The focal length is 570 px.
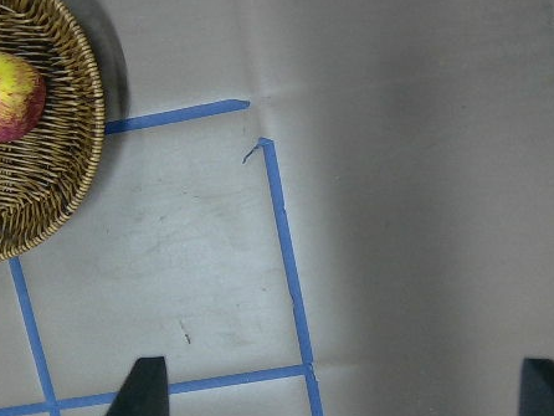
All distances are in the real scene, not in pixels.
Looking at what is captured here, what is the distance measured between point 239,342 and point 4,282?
214 millimetres

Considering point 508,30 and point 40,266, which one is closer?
point 508,30

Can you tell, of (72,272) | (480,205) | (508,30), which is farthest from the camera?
(72,272)

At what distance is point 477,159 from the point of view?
1.531ft

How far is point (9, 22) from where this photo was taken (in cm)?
46.2

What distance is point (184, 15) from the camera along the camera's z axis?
1.504 ft

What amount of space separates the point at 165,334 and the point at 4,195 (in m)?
0.18

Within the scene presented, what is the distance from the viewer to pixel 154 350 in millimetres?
518

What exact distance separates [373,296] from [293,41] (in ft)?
0.73

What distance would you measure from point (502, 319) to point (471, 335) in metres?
0.03

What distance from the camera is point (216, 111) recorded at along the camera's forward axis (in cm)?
47.2

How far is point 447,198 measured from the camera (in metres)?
0.47

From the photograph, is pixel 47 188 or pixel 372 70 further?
pixel 47 188

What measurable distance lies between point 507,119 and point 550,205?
8.1 cm

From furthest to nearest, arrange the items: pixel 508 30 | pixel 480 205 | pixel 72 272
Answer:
pixel 72 272 > pixel 480 205 > pixel 508 30

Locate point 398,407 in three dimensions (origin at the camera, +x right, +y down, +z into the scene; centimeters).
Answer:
(10.7, 17.7, 51.5)

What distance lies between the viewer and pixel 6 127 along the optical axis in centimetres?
42.7

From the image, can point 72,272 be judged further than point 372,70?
Yes

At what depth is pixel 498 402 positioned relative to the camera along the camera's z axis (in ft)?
1.67

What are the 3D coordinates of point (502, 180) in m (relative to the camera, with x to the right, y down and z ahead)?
(0.185, -0.023, 0.469)

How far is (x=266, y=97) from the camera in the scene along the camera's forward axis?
46.7cm

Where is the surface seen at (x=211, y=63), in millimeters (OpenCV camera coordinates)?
(-53, -117, 465)

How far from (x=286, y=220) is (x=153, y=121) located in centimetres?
13.9
